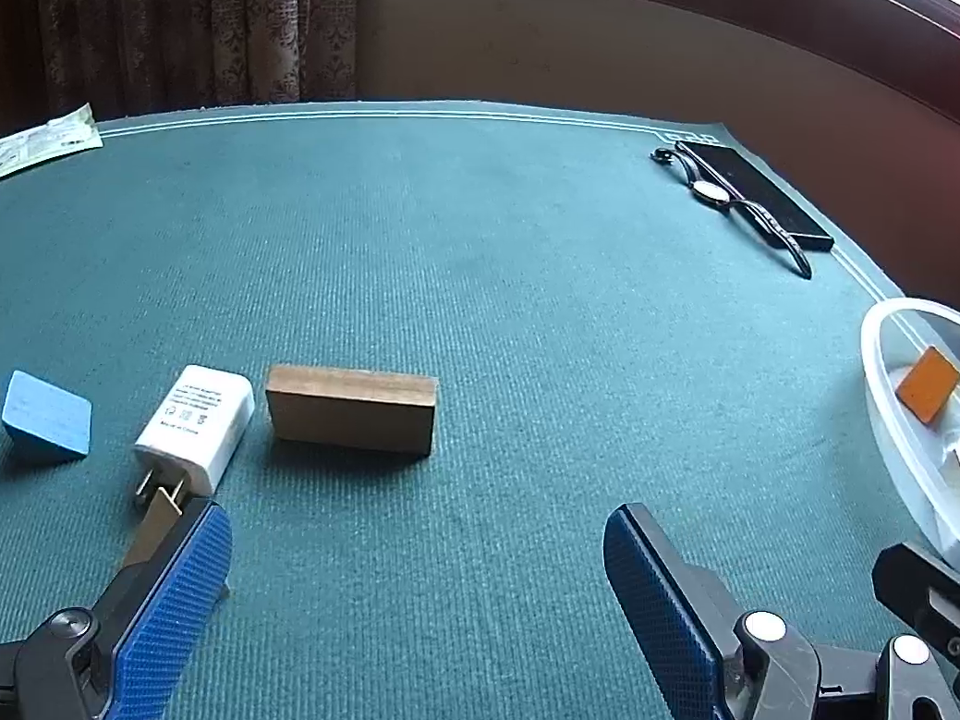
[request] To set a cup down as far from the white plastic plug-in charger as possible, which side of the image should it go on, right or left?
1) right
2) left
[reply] 1) right
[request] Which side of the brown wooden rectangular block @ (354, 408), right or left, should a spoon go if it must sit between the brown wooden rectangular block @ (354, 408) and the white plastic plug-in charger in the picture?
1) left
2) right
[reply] 1) left
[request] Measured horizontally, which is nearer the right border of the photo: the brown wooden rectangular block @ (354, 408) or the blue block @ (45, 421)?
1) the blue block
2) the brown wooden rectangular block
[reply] 2) the brown wooden rectangular block
